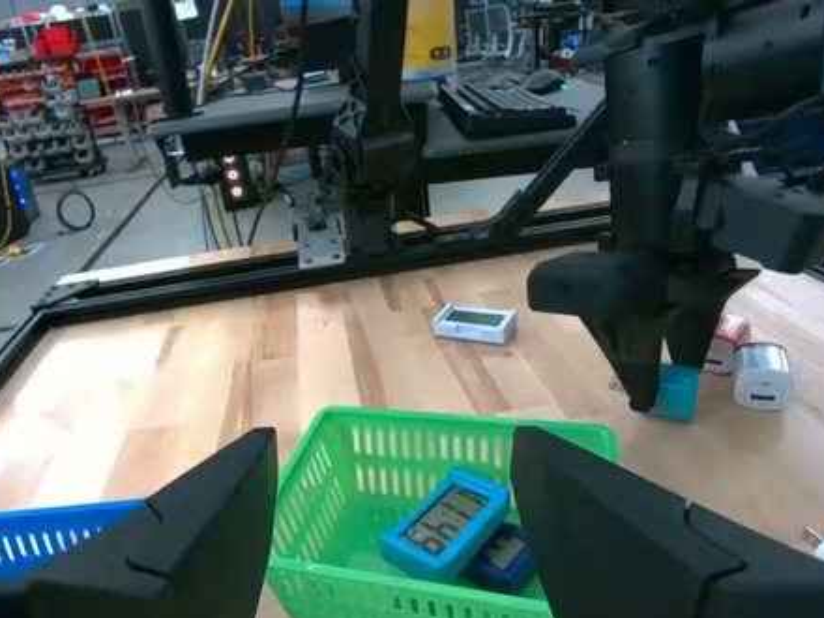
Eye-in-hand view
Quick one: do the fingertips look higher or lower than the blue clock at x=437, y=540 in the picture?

higher

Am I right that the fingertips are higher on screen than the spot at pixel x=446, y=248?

no

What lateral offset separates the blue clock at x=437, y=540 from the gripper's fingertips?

right by 32 mm

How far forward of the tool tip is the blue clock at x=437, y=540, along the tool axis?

approximately 132 mm

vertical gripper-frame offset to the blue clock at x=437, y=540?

down by 124 mm

